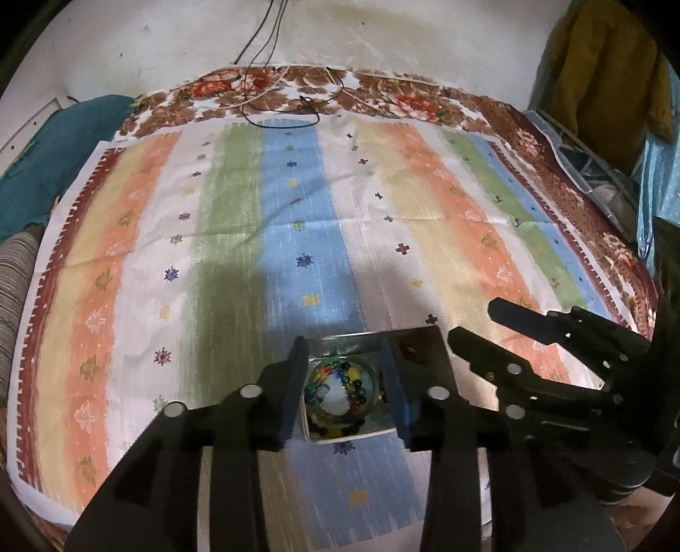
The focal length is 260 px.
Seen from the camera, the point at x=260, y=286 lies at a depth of 31.1 centimetres.
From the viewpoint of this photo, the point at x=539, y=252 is 44.3 centimetres away.
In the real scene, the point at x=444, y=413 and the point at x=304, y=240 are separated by 32.0 centimetres, point to point.
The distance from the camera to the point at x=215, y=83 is 60.2 centimetres.
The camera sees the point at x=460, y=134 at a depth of 68.6 centimetres.
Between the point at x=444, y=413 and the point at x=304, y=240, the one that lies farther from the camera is the point at x=304, y=240.
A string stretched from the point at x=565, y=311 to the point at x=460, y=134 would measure 62.0 centimetres.
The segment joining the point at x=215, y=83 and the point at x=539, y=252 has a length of 104.0 centimetres.
